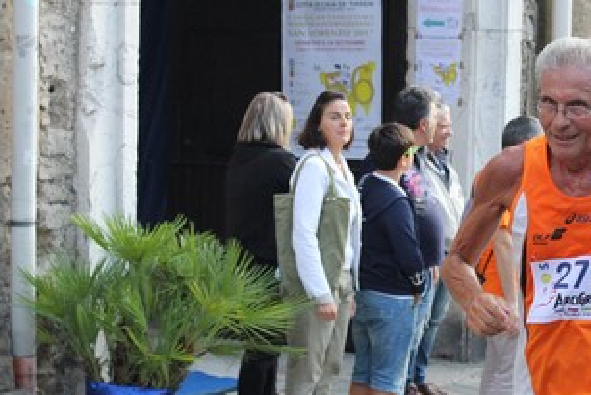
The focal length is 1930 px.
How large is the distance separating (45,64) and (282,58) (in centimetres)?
421

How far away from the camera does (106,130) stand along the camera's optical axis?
9229 millimetres

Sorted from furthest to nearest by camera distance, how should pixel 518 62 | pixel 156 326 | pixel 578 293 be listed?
pixel 518 62 → pixel 156 326 → pixel 578 293

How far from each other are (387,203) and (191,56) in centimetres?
500

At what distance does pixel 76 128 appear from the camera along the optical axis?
913 centimetres

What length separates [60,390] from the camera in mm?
8984

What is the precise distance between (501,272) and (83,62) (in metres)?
2.18

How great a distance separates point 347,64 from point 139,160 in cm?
181

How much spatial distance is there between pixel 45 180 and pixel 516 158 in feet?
12.7

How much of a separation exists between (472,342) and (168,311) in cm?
445

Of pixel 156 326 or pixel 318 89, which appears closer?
pixel 156 326

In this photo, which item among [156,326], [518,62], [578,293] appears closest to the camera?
[578,293]

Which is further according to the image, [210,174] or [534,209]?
[210,174]

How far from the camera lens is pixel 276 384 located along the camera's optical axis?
10286mm

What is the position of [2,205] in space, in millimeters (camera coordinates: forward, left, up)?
(8757, 1313, -35)

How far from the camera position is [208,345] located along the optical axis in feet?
27.3

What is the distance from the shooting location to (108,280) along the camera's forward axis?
8395mm

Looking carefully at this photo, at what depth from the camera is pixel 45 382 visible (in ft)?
29.4

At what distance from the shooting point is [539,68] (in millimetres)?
5377

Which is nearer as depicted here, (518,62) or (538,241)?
(538,241)

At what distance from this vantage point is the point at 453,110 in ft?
40.8

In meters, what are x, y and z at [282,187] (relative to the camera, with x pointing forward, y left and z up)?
(9.10, 0.06, 0.05)

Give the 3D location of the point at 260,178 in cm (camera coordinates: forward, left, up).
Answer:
(913, 16, 9)
